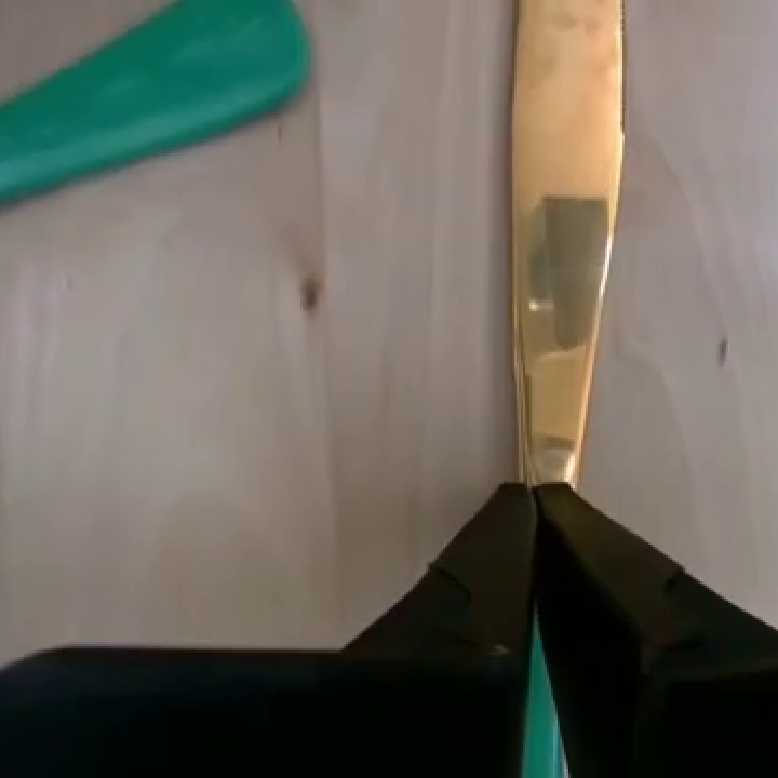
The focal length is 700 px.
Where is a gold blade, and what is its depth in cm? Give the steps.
Pixel: (565, 106)
Edge pixels: (513, 242), (610, 242)
Apparent size = 610 - 513 = 97 px
Physical size ~ 1.4 cm
Depth = focal length * physical size / apparent size = 700 * 1.4 / 97 = 10.1 cm
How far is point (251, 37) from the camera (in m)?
0.094
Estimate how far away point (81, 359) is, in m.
0.091
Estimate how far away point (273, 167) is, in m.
0.096
